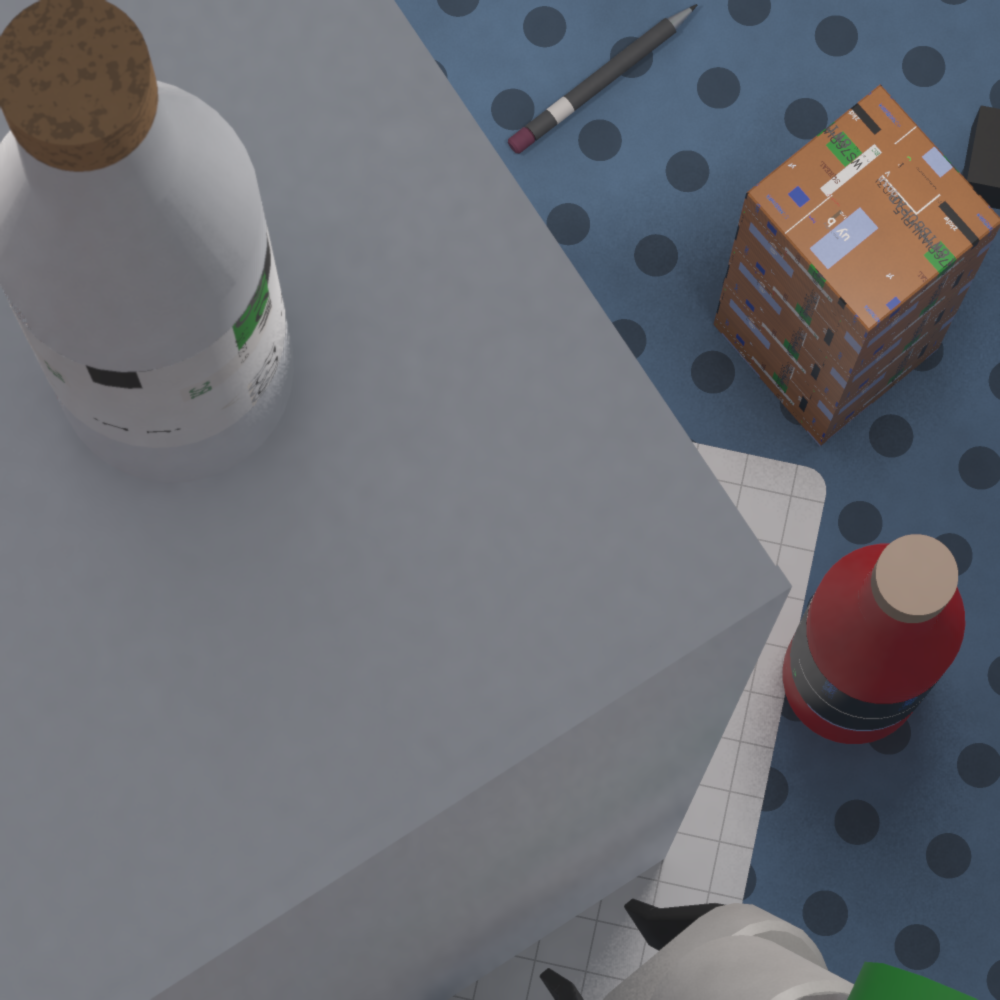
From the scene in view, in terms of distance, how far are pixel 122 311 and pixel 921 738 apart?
824mm

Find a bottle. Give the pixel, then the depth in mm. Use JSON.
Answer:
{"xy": [136, 249], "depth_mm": 726}

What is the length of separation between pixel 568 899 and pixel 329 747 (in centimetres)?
52.3

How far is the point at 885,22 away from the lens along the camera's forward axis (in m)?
1.58

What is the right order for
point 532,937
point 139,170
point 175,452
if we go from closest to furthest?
1. point 139,170
2. point 175,452
3. point 532,937

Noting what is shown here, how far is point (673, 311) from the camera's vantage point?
5.090ft

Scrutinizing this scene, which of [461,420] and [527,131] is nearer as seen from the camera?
[461,420]

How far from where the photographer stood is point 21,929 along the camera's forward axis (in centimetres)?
86.6

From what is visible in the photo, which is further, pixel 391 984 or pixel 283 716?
pixel 391 984

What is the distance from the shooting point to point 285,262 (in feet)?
2.96

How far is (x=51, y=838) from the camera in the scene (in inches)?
34.27

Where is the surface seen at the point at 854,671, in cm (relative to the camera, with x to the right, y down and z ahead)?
(13.7, 6.6, 137.0)

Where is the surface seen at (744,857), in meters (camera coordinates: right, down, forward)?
(0.103, 0.151, 1.502)

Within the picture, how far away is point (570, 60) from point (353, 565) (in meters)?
0.72

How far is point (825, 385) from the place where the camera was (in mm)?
1457

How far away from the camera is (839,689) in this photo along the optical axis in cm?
140.0

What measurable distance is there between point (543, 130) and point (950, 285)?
0.781ft

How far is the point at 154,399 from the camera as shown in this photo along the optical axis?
802 millimetres

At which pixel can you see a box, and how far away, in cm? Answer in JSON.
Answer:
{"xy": [851, 264], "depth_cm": 134.9}
